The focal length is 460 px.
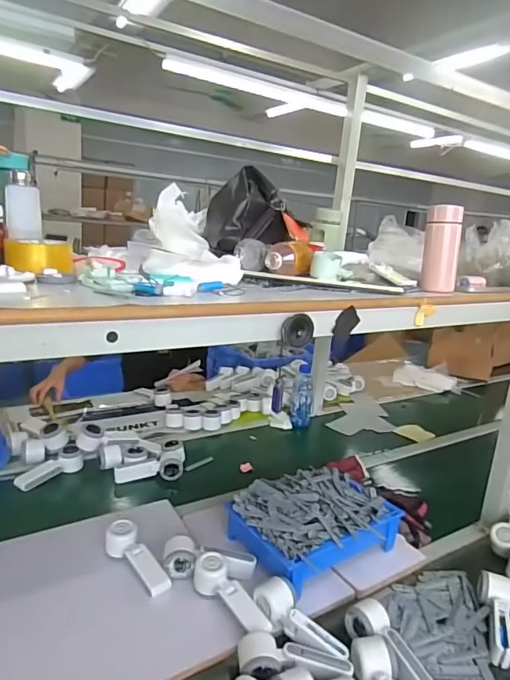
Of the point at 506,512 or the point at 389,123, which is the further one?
the point at 389,123

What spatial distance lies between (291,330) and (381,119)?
4.520ft

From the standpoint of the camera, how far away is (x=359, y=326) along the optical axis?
72.8 cm

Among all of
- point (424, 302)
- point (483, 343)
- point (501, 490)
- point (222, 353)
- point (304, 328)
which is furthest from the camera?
point (222, 353)

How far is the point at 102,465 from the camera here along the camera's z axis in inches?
44.90

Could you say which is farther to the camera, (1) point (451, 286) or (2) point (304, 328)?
(1) point (451, 286)

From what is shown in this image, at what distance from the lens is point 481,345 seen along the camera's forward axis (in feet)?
6.364

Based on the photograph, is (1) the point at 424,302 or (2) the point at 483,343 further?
(2) the point at 483,343

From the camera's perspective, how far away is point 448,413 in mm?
2019

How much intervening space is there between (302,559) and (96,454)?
2.078 feet

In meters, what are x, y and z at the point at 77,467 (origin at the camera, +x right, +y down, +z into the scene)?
(-0.441, 0.315, 1.152)

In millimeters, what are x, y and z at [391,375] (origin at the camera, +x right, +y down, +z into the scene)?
(576, 148, 1956)

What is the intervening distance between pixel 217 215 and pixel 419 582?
0.833 m

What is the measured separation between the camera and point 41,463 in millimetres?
1148

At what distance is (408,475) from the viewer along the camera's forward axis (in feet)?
6.501

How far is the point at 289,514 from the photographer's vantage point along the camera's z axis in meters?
0.867

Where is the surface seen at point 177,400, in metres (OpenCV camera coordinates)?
(-0.263, 0.206, 1.582)

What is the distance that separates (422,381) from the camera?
1905mm

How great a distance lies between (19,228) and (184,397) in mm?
935

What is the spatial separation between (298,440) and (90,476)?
0.627 meters

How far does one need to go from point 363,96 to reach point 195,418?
104.4 centimetres

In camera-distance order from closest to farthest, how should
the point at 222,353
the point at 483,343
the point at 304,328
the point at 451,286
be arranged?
the point at 304,328
the point at 451,286
the point at 483,343
the point at 222,353

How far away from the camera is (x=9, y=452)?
113.3cm
